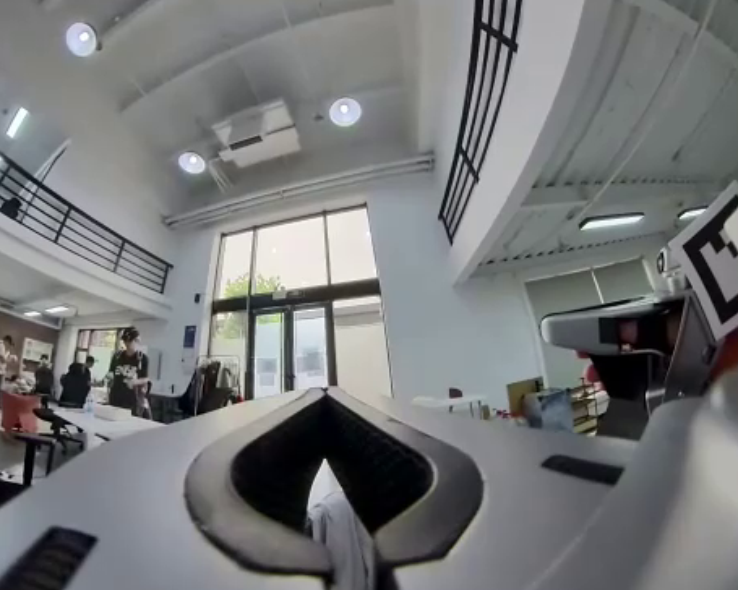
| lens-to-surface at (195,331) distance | 424 centimeters. |
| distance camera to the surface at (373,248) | 458 centimeters. |
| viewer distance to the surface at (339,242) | 493 centimeters. |
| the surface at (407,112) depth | 446 centimeters. |
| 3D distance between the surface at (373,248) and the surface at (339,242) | 80 centimeters. |
